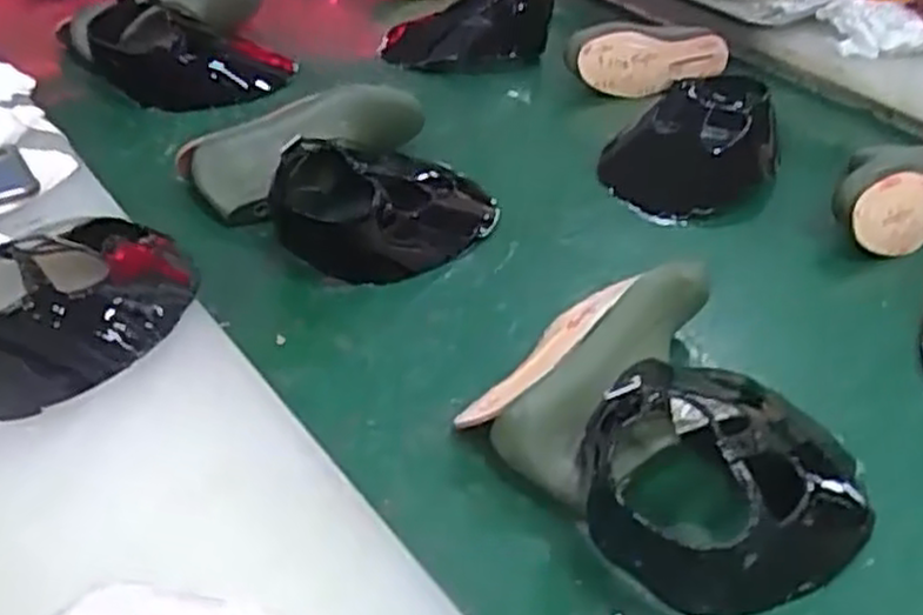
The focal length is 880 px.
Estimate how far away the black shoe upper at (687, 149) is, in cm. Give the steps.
Opposite edges: (598, 158), (778, 158)
Real size: about 17.6 cm
Apparent size = 778 - 598 = 180 px
Distance from the camera = focal length * real size / apparent size = 880 * 17.6 / 180 = 86.0 cm
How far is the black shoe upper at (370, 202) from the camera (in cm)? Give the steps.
Opposite edges: (269, 191), (493, 230)
Real size: about 19.9 cm
Apparent size = sqrt((493 - 269)^2 + (230 - 191)^2) = 227 px
Distance from the camera = focal length * real size / apparent size = 880 * 19.9 / 227 = 77.1 cm
